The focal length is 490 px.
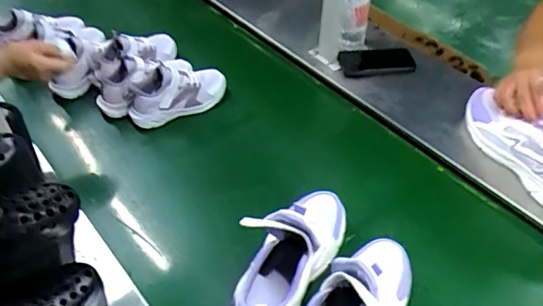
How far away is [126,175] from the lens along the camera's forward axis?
1.074 meters

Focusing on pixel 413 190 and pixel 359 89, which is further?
pixel 359 89

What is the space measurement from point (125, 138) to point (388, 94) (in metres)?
0.573

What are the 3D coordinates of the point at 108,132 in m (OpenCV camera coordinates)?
(-0.348, -0.045, 1.041)

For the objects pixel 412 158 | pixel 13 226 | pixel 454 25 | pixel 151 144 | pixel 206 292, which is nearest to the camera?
pixel 13 226

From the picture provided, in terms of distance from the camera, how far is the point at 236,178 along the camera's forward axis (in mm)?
1049

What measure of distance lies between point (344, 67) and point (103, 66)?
523 millimetres

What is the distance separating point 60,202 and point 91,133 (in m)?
0.496

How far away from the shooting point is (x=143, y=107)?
3.245ft

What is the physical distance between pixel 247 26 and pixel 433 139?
525 millimetres

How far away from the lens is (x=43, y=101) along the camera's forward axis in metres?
1.060

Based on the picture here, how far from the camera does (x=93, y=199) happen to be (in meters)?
0.890

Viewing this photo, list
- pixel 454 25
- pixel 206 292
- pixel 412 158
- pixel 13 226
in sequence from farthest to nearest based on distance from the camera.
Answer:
1. pixel 454 25
2. pixel 412 158
3. pixel 206 292
4. pixel 13 226

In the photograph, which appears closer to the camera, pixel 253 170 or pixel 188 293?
pixel 188 293

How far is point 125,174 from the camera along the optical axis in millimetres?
1075

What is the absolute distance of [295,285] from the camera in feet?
2.090

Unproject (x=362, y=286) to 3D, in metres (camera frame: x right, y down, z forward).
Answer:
(0.110, 0.163, 0.591)

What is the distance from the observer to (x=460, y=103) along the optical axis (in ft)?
3.231

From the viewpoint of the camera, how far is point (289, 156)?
101.8 centimetres

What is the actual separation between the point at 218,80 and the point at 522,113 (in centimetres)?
58.0

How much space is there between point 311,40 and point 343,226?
116.4 cm

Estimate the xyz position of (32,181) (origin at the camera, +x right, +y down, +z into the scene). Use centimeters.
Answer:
(-29.4, 3.5, 59.7)

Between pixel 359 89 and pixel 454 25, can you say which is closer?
pixel 359 89
